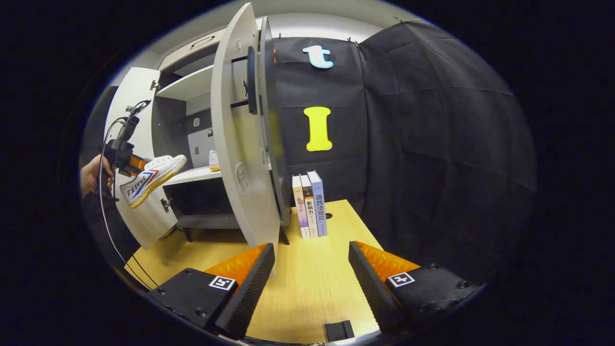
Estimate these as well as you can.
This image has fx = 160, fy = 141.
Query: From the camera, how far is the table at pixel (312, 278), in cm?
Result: 34.4
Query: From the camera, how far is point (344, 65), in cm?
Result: 76.3
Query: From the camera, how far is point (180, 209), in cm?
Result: 49.9
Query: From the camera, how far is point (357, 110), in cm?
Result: 87.5
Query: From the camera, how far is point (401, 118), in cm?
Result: 65.0
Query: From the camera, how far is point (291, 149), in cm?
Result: 82.4
